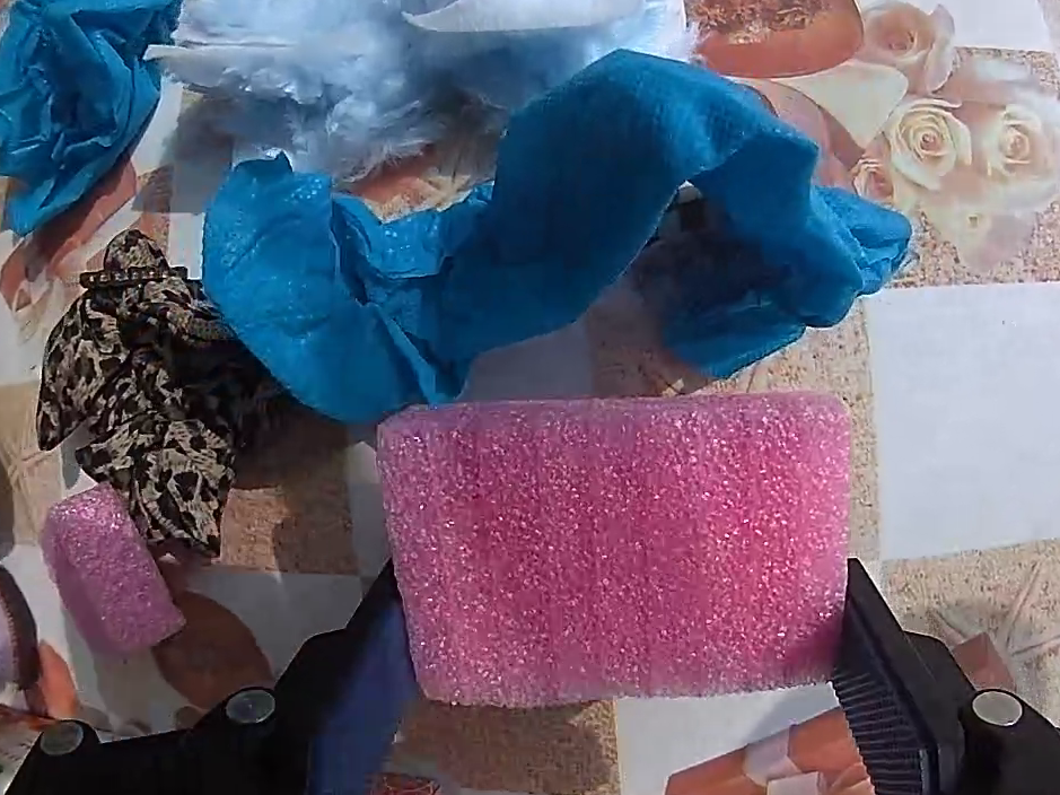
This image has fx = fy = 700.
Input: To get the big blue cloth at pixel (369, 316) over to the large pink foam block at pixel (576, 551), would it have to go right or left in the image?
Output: right
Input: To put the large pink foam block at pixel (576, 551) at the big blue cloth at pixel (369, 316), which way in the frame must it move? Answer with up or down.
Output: up
